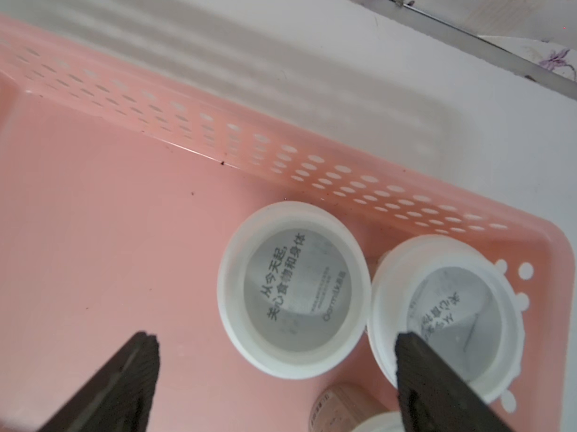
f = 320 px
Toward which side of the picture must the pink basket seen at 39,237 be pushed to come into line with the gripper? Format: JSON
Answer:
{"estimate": "right"}
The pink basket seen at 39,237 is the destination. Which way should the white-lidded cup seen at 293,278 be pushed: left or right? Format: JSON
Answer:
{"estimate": "left"}
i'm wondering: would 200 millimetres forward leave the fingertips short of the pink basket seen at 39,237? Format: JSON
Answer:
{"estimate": false}
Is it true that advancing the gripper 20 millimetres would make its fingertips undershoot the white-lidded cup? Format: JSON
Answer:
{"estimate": true}
